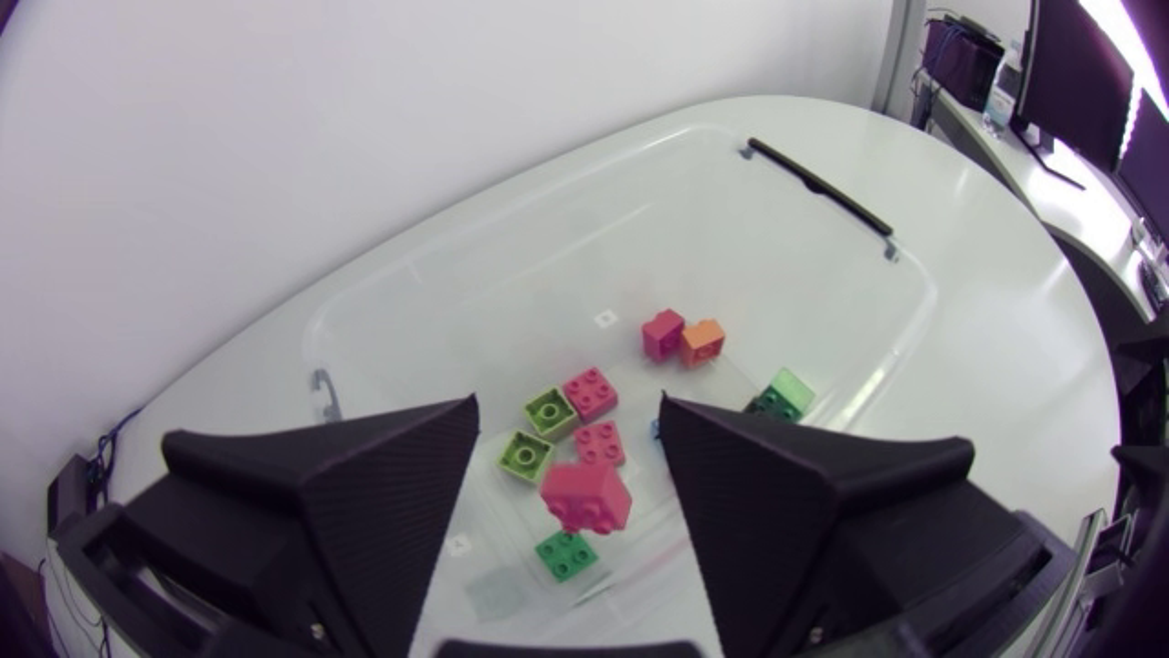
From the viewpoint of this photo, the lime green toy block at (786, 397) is 24 cm away.
